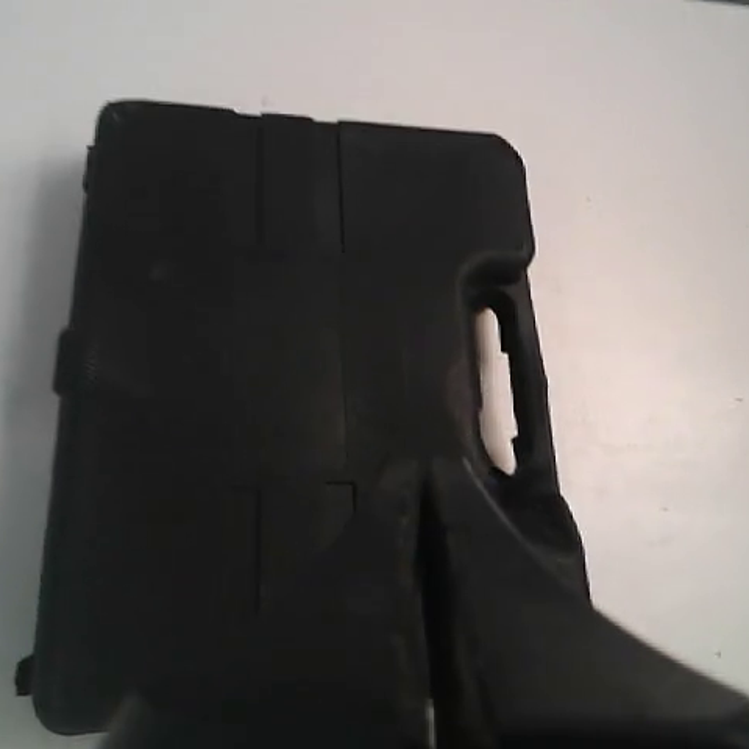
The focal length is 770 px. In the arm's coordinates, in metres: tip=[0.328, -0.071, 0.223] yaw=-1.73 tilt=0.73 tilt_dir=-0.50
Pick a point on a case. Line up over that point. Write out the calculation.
Case: pixel (266, 328)
Spot straight below the gripper: (278, 573)
Gap right in the image ≈ -0.011 m
Gap up in the image ≈ 0.098 m
Image right, in the arm's axes = (cos(yaw), sin(yaw)) = (cos(-1.73), sin(-1.73)) = (-0.159, -0.987)
Image up, in the arm's axes = (-sin(yaw), cos(yaw)) = (0.987, -0.159)
Move = gap right * image right + gap up * image up = -0.011 * (-0.159, -0.987) + 0.098 * (0.987, -0.159) = (0.098, -0.005) m
Target = tip + move = (0.328, -0.071) + (0.098, -0.005) = (0.426, -0.076) m
Length of the move = sqrt(0.098^2 + (-0.005)^2) = 0.098 m
Lined up to begin with (within 0.02 m)? 0.098 >= 0.02, so no
